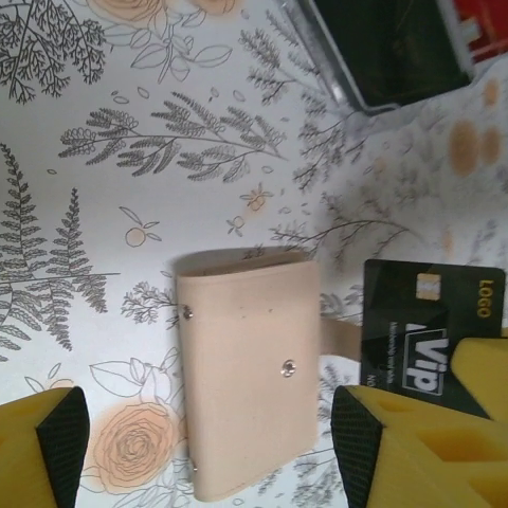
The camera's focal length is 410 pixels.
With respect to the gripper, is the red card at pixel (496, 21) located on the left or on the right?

right

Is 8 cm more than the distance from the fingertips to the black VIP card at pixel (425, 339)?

no

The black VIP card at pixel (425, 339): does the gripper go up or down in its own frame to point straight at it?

down

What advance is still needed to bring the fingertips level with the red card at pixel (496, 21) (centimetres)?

about 14.2 cm

